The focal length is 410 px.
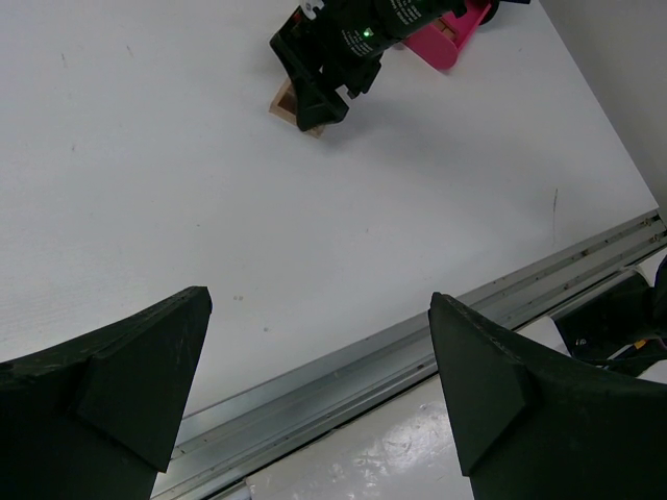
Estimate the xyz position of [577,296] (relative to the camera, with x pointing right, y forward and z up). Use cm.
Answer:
(33.5, 55.6, -5.8)

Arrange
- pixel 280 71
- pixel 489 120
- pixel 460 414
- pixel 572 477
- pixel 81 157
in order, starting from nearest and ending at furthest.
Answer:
pixel 572 477 < pixel 460 414 < pixel 81 157 < pixel 280 71 < pixel 489 120

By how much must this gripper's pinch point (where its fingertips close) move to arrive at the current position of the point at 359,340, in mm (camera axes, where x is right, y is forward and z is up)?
(32, 275, -73)

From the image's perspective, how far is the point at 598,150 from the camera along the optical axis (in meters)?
0.67

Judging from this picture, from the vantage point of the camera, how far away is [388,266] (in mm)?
462

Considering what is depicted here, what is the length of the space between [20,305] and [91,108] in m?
0.20

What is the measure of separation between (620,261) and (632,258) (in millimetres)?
28

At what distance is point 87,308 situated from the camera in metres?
0.35

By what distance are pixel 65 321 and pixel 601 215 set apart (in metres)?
0.71

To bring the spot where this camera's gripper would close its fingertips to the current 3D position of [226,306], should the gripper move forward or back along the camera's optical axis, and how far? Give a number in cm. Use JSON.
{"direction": "forward", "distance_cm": 23.8}

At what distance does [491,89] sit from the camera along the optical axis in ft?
2.05

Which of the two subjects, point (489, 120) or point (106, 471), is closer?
point (106, 471)

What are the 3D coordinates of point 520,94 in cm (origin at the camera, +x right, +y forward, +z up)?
(29.7, 64.4, 25.3)

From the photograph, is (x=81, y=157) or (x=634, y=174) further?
(x=634, y=174)

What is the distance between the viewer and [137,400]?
95 mm

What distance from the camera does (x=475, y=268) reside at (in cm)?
50.5

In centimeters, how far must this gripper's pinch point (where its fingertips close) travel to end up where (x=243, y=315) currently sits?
25.7

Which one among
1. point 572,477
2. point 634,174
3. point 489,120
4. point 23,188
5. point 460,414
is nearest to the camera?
point 572,477

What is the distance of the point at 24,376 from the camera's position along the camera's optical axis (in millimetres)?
64

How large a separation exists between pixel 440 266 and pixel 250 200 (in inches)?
9.15

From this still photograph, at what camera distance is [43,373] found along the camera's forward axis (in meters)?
0.07

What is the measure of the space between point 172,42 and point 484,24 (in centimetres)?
50.0

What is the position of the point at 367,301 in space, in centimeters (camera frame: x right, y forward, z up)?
(3.6, 44.0, -5.1)

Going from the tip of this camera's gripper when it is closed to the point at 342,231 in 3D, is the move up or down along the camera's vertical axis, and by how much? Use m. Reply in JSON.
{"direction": "up", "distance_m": 0.041}

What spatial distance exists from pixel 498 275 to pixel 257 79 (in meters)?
0.38

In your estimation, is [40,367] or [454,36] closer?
[40,367]

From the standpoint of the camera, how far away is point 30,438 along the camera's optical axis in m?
0.06
